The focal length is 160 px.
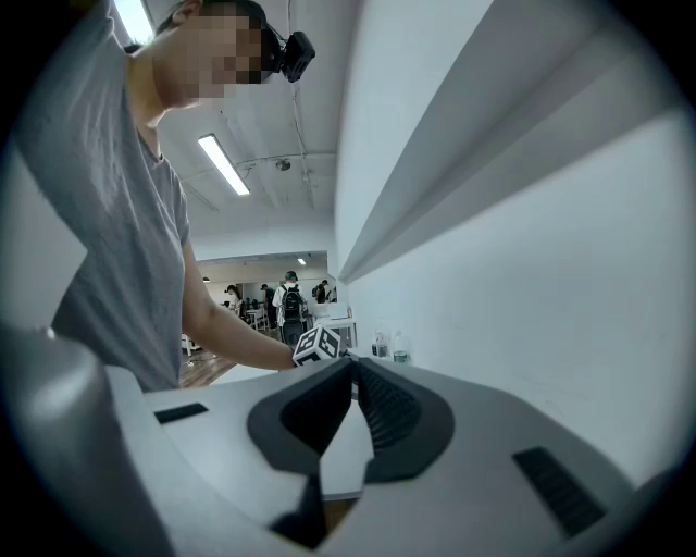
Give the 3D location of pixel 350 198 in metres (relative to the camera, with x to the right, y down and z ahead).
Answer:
(-0.003, -0.494, 0.988)

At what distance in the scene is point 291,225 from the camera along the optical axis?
2986 millimetres

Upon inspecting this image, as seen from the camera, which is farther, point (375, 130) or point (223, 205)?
point (223, 205)

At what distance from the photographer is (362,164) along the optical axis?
2.062 ft

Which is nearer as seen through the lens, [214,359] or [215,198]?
[215,198]

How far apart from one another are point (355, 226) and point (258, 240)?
107.06 inches

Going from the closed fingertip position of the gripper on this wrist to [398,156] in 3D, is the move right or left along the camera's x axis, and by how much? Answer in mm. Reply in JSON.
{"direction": "right", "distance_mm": 110}

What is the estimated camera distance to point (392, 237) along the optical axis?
773 millimetres

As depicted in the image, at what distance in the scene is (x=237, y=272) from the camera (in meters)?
4.450

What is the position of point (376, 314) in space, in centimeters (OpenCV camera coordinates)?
(17.9, 27.2, 112.5)

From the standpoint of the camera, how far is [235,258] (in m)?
2.893

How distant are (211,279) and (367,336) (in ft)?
17.714

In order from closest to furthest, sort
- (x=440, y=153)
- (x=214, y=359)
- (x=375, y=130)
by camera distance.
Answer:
(x=440, y=153)
(x=375, y=130)
(x=214, y=359)

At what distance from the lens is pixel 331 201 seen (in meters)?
2.903

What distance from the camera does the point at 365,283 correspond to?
4.586ft

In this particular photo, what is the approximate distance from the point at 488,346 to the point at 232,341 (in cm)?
53.4

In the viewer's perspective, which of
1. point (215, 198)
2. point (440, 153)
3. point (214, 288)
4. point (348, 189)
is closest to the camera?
point (440, 153)

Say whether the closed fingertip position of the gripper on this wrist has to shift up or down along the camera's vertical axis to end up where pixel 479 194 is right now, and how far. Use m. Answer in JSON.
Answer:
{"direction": "up", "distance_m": 0.230}

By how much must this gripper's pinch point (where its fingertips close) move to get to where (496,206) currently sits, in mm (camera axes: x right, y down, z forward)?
(292, -190, 139)

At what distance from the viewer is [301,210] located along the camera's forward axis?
304.1 centimetres

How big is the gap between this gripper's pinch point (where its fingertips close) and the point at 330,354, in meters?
0.210

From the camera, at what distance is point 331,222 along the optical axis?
3.084 meters

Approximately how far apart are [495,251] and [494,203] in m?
0.096

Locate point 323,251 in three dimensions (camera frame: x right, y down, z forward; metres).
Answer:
(-0.520, -0.456, 3.039)

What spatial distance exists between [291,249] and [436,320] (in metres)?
2.886

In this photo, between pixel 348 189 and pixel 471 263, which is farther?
pixel 348 189

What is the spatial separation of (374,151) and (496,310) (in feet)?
1.847
